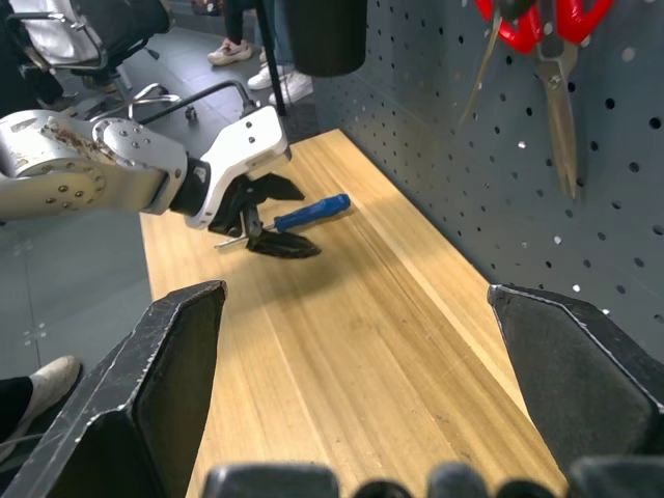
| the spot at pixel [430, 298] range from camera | 363 mm |
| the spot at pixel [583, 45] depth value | 214 mm |
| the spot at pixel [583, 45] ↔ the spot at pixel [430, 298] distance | 218 mm |
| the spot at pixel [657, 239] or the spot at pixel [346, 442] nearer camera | the spot at pixel [657, 239] |
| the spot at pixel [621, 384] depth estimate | 62 mm |
